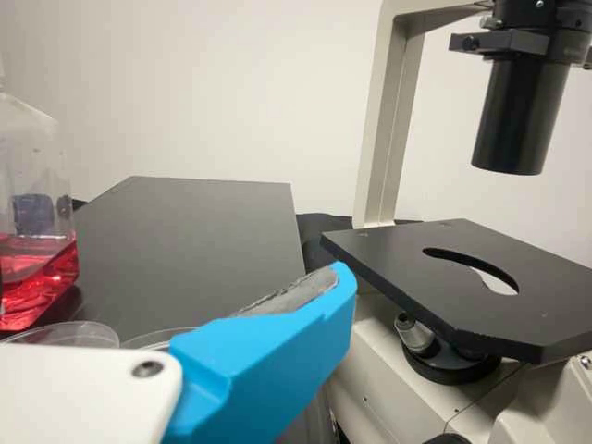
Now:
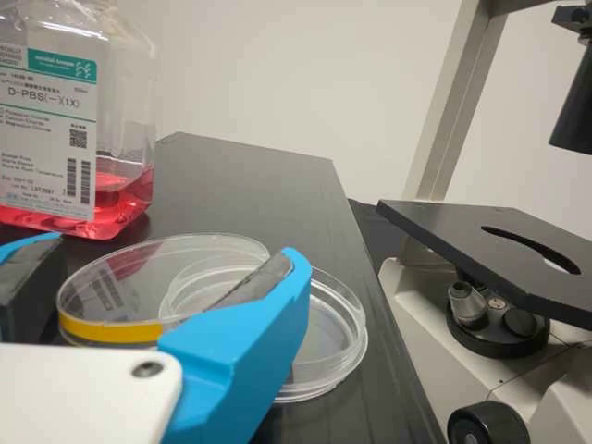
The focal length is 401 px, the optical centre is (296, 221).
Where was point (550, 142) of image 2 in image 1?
[472, 163]
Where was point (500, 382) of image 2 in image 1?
[456, 411]
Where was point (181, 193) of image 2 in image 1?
[119, 254]
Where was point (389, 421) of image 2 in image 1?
out of view
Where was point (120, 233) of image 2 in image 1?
[42, 315]
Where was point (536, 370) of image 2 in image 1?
[489, 395]
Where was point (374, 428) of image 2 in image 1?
out of view
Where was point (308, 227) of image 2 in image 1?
[250, 273]
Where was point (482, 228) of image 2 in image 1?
[423, 250]
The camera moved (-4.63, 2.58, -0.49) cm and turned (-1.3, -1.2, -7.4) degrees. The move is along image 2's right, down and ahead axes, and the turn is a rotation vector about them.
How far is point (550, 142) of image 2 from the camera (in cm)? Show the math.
In image 1: (472, 163)
Lens distortion: small
Without the rotation = (472, 163) rotated by (1.3, 1.2, 7.4) degrees = (489, 177)
Disparity in x = 489 − 550 = -61 px
Pixels from centre = 489 − 296 = 193 px
Depth = (focal length × move right − pixels from centre × move ahead) ÷ disparity = (401 × (-4.63) − 193 × (-0.49)) ÷ (-61) = (-1856.63 − (-94.57)) ÷ (-61) = -1762.06 ÷ (-61) = 28.9 cm
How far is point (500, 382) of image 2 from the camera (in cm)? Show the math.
In image 1: (456, 411)
Lens distortion: small
Without the rotation = (456, 411) rotated by (1.3, 1.2, 7.4) degrees = (439, 421)
Disparity in x = 439 − 500 = -61 px
Pixels from centre = 439 − 296 = 143 px
Depth = (focal length × move right − pixels from centre × move ahead) ÷ disparity = (401 × (-4.63) − 143 × (-0.49)) ÷ (-61) = (-1856.63 − (-70.07)) ÷ (-61) = -1786.56 ÷ (-61) = 29.3 cm
